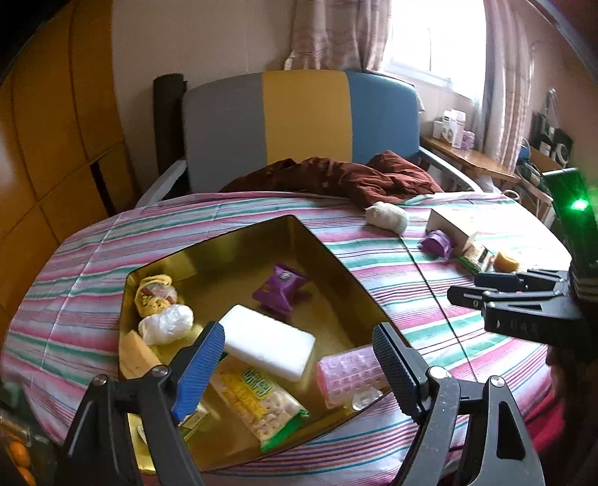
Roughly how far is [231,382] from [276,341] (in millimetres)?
61

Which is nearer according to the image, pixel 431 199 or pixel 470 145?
pixel 431 199

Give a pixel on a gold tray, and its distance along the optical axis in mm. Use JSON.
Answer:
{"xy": [322, 250], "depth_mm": 296}

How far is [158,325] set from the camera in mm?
228

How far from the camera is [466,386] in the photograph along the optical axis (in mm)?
60

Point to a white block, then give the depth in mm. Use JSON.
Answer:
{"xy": [269, 342], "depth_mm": 214}

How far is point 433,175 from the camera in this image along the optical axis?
1328 millimetres

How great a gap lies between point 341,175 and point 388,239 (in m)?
0.174

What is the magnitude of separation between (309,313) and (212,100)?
3.292 ft

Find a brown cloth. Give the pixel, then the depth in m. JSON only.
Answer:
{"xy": [336, 180], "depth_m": 0.466}

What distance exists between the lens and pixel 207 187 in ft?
3.198

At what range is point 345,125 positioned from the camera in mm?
872

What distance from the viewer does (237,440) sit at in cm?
16.9

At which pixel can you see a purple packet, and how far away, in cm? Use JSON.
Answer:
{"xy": [280, 288], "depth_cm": 27.4}

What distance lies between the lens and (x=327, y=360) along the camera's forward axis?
7.65 inches

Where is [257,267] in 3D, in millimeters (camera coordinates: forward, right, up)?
(343, -61, -9)

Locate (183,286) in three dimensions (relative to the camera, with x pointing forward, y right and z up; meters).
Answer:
(0.321, -0.175, -0.038)

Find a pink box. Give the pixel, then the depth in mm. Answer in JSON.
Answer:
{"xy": [350, 374], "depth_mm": 182}

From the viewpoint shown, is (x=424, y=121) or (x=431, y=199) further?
(x=424, y=121)

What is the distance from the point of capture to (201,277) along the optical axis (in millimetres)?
332

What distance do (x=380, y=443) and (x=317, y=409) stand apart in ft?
0.243

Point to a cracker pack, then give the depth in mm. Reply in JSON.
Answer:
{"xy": [262, 400], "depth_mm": 176}

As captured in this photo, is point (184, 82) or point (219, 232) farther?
point (184, 82)
